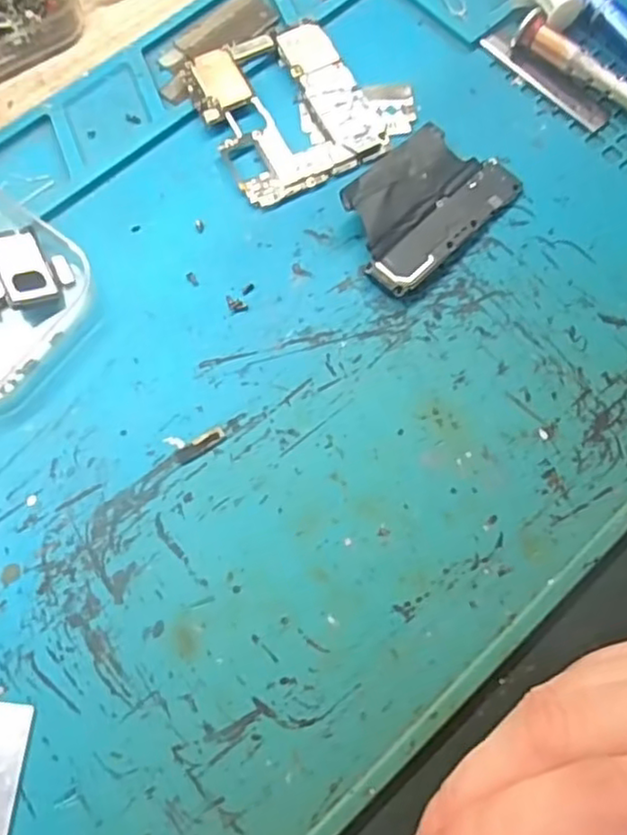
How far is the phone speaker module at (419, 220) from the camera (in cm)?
23.4
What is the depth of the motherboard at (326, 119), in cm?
24.9
